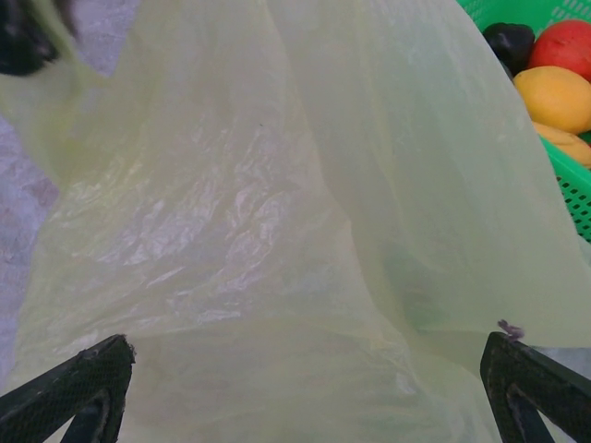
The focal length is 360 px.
(1) How far away does point (152, 317) sit from the point where this was shot (cm)?
Solution: 26.4 cm or so.
(2) From this vantage point, how far off is point (244, 203) (cm)?
Solution: 29.5 cm.
(3) Order point (548, 113) and point (76, 335) by distance to the camera: which is closest?
Solution: The nearer one is point (76, 335).
(4) What's the range from the camera to point (241, 325) (cm)?
Solution: Approximately 26.3 cm.
